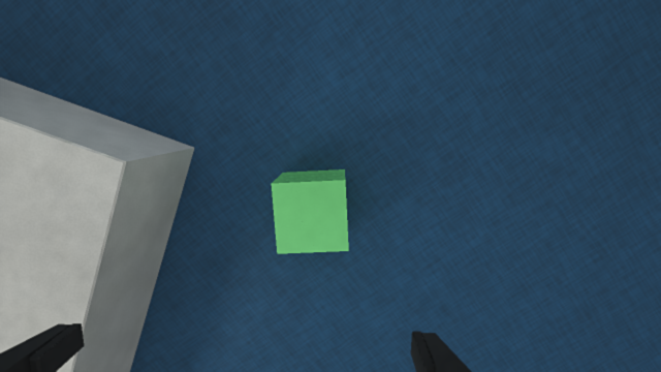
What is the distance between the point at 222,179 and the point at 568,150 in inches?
8.34

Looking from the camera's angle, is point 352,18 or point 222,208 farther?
point 222,208

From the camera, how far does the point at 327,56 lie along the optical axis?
21.3 centimetres

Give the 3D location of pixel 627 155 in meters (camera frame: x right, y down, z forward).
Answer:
(0.178, -0.018, 0.218)

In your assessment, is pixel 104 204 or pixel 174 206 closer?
pixel 104 204

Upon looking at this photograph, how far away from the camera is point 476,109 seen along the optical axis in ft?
0.71

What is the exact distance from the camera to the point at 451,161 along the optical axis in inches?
8.75

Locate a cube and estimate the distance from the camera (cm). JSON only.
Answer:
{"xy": [310, 212], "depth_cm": 19.1}

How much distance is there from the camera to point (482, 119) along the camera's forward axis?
0.712 feet

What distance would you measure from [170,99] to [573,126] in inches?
9.51

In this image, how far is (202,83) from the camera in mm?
218

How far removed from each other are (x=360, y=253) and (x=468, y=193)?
77 millimetres

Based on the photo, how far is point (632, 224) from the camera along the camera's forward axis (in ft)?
0.74

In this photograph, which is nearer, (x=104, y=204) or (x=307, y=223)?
(x=104, y=204)

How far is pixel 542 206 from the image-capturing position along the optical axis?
226 mm

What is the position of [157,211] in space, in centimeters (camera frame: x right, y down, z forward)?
(-9.7, 1.4, 20.3)

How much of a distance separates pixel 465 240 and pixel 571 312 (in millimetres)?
87

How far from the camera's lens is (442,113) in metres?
0.22
